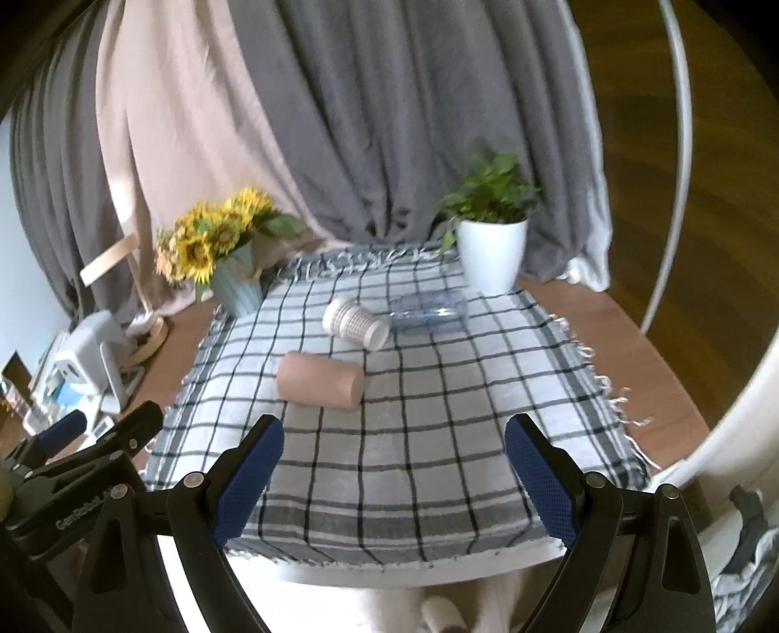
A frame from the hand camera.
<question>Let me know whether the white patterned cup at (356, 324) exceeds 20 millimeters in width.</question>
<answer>yes</answer>
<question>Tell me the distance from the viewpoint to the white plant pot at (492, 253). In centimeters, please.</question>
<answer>51.4</answer>
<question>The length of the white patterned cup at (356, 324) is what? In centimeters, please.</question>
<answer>11.2</answer>
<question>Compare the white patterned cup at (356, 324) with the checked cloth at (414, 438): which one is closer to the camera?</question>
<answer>checked cloth</answer>
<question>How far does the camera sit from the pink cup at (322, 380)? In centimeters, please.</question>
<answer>37.6</answer>
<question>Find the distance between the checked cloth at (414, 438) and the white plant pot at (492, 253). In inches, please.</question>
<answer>14.0</answer>
